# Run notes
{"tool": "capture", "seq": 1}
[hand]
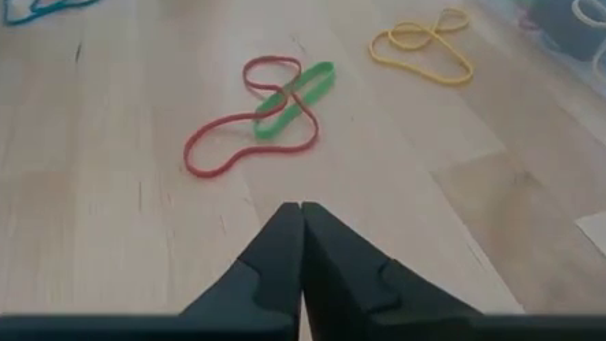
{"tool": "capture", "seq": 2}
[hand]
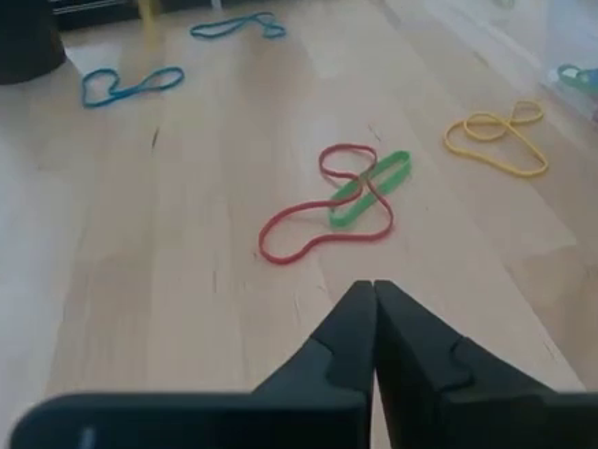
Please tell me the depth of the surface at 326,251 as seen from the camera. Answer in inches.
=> roughly 10.1 inches
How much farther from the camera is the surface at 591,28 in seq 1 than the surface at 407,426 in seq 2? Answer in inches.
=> 7.7 inches
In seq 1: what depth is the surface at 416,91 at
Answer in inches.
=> roughly 11.4 inches
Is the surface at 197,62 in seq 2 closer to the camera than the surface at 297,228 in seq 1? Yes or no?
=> no
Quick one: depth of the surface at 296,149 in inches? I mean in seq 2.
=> roughly 13.1 inches
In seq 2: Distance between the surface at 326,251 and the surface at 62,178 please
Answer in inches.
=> roughly 8.6 inches
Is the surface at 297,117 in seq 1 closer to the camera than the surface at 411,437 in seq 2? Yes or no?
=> no
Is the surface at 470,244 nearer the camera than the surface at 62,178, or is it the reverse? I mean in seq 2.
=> the surface at 470,244
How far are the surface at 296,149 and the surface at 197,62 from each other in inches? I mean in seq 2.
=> roughly 7.9 inches
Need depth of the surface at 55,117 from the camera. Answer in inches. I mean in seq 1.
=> roughly 11.3 inches
